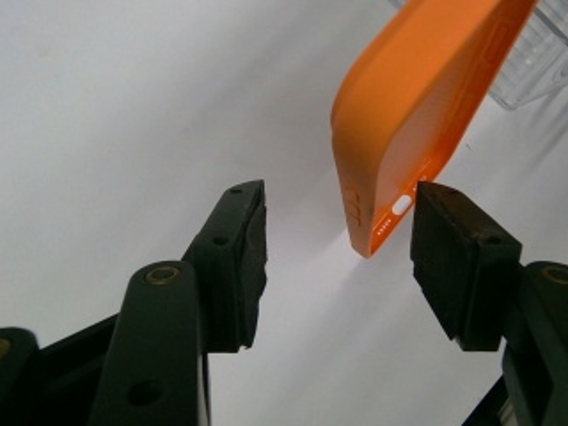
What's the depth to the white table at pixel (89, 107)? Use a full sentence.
The white table at pixel (89, 107) sits 241 mm from the camera.
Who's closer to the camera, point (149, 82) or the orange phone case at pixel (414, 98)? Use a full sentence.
Out of point (149, 82) and the orange phone case at pixel (414, 98), closest to the camera is the orange phone case at pixel (414, 98).
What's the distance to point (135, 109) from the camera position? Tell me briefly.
Point (135, 109) sits 242 mm from the camera.
